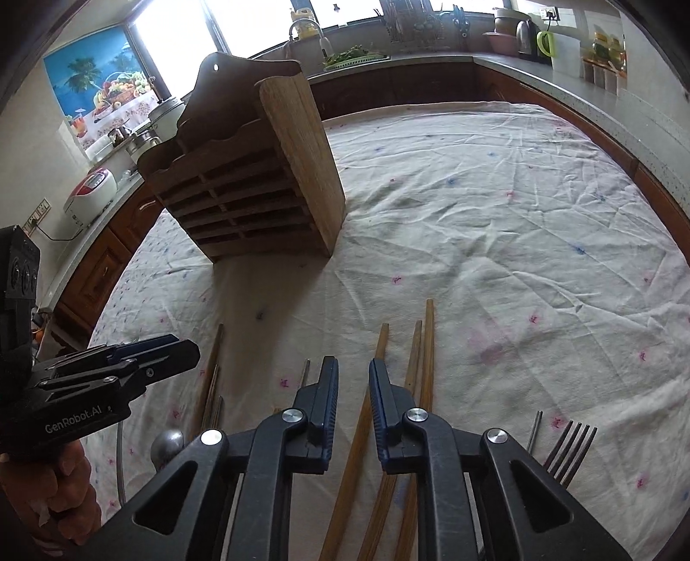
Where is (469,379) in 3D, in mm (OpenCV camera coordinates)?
(62, 44, 124)

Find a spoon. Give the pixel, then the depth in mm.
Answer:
(167, 442), 139 mm

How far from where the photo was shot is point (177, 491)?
45mm

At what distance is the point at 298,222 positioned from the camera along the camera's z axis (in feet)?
0.601

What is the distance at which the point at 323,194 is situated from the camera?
7.33 inches

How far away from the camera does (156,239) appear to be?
0.358 meters

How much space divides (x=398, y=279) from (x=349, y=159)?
0.663 ft

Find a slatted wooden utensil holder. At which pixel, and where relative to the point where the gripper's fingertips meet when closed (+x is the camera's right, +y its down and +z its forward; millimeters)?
(255, 194), offset (-67, -106, 37)

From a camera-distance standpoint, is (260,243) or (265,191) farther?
(260,243)

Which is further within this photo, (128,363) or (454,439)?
(128,363)

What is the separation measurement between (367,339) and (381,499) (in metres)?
0.091

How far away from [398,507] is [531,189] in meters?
0.265

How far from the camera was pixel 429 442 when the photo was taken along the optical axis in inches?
2.56

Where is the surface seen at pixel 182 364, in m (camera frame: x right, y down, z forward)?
(-0.103, 0.042, 0.135)

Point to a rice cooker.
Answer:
(91, 190)

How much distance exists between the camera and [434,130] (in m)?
0.302

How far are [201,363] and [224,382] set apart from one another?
0.033 metres

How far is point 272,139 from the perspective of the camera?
12.8 cm

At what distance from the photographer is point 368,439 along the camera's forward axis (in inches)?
4.75

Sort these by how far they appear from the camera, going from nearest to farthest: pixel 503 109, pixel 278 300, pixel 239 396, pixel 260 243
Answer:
pixel 239 396 → pixel 278 300 → pixel 260 243 → pixel 503 109
